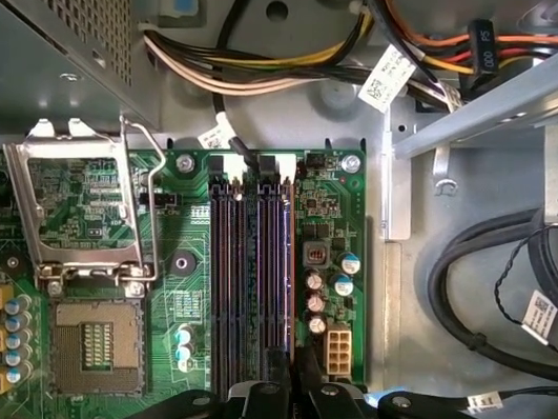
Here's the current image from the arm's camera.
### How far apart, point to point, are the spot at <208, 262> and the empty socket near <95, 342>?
0.061 m

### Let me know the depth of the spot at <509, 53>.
0.169 m

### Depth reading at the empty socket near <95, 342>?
0.176 m

